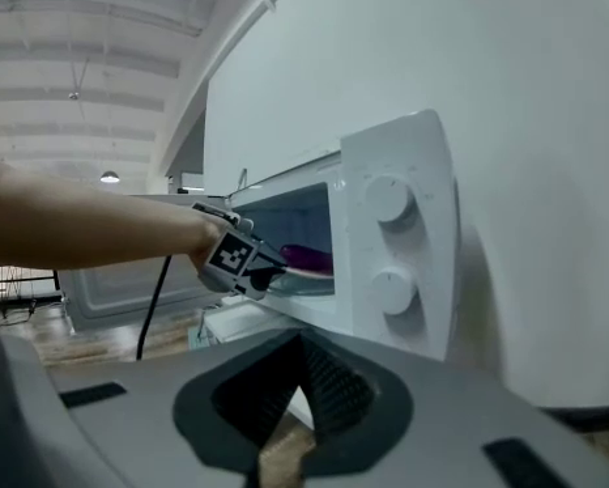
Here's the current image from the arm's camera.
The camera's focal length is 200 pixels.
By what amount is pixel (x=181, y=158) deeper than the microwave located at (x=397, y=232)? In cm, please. roughly 301.5 centimeters
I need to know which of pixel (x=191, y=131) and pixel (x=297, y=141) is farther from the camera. pixel (x=191, y=131)
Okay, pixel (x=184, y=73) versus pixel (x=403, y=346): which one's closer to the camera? pixel (x=403, y=346)
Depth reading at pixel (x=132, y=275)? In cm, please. roughly 29.6 centimeters
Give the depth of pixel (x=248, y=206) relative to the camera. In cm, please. roughly 39.9 centimeters
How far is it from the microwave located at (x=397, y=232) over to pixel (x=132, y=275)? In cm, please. roughly 42.4 centimeters
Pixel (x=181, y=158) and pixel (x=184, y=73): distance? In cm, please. roughly 156.7 centimeters
